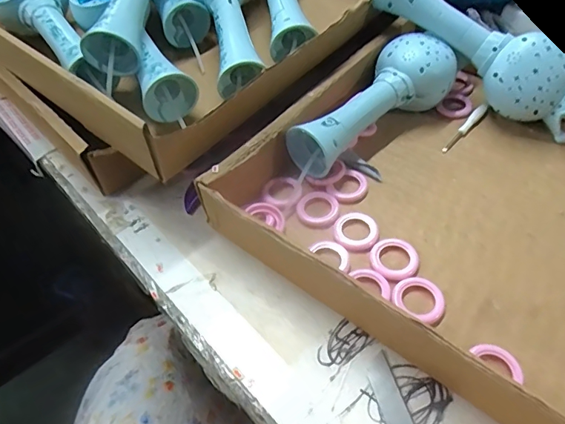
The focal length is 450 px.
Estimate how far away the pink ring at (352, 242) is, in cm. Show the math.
Edge pixels: (333, 231), (378, 231)
Actual span ≈ 3.7 cm
Span in pixels = 378 - 333 = 45 px
Depth = focal length · actual span / span in pixels = 450 · 3.7 / 45 = 37.0 cm
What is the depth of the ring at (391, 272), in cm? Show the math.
Edge pixels: (369, 259), (419, 259)
Actual span ≈ 3.9 cm
Span in pixels = 419 - 369 = 50 px
Depth = focal length · actual span / span in pixels = 450 · 3.9 / 50 = 35.1 cm
